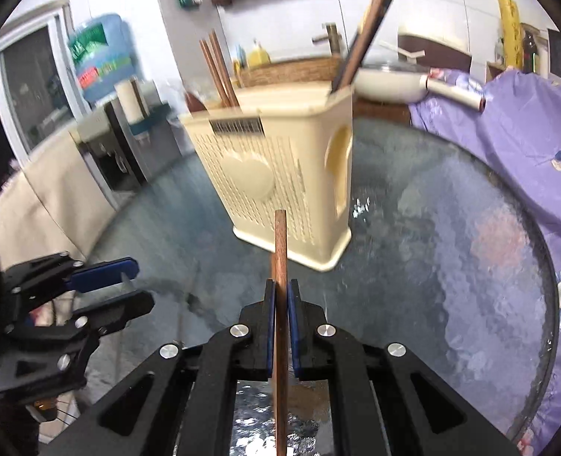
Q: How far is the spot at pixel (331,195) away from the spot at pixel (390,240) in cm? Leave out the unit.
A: 11.1
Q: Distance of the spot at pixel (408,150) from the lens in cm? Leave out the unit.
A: 36.0
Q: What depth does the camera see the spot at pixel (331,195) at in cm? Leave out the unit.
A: 16.6
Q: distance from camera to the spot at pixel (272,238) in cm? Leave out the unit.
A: 23.9
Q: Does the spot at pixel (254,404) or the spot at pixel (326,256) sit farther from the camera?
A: spot at pixel (326,256)
